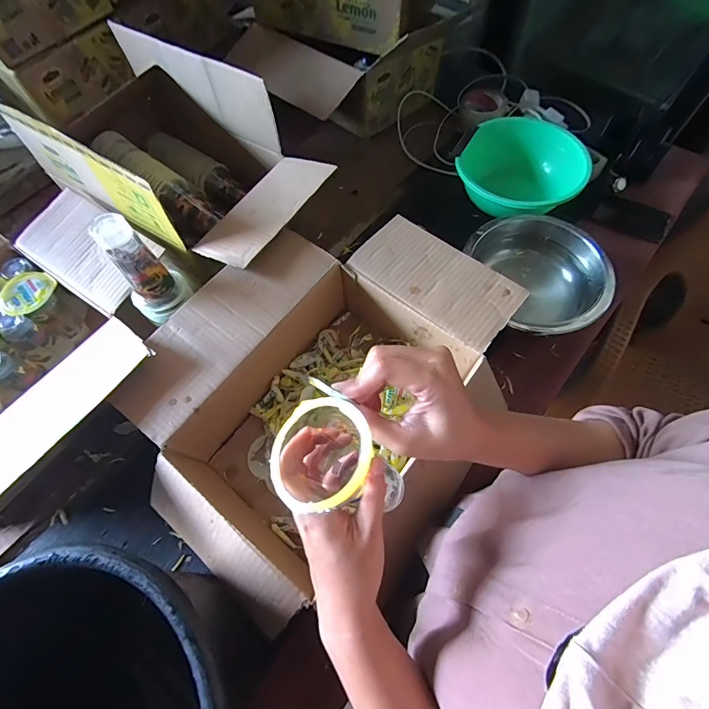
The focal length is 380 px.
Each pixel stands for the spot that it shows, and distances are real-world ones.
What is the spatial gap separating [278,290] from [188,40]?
0.752m

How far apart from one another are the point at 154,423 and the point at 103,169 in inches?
13.55

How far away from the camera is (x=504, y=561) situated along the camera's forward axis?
27.3 centimetres

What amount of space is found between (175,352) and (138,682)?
1.615 ft

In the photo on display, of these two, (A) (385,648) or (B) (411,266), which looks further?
(B) (411,266)

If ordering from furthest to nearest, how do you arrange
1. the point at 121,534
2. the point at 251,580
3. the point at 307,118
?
the point at 307,118 → the point at 121,534 → the point at 251,580

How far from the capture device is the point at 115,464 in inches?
22.21

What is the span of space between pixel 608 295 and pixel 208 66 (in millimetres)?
696

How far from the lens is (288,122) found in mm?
728

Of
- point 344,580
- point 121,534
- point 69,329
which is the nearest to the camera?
point 344,580

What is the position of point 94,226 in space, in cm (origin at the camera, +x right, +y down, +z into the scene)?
(-29.0, -14.2, 41.9)

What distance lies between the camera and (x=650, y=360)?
1.062 m

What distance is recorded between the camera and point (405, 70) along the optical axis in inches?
30.21

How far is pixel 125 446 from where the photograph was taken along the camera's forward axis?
0.574 m

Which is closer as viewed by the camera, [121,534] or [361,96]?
[121,534]

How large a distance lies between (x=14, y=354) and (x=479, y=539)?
0.672 metres

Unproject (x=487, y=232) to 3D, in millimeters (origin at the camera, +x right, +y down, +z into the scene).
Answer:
(219, -202, 623)

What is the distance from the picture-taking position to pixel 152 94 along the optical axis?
2.350 feet

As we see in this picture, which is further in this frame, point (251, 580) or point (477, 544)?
point (251, 580)

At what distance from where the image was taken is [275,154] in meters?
0.635

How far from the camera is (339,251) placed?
0.707m

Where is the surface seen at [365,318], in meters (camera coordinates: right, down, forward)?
(0.019, -0.059, 0.622)

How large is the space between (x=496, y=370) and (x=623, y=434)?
0.294 m
